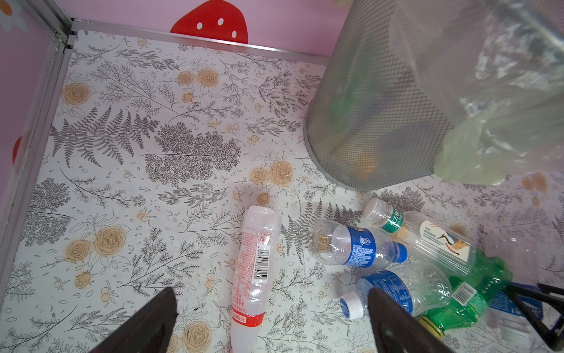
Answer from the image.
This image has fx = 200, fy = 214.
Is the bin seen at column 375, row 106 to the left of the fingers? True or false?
False

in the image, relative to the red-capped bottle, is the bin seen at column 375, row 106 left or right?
Right

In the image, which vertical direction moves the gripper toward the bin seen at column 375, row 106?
Up

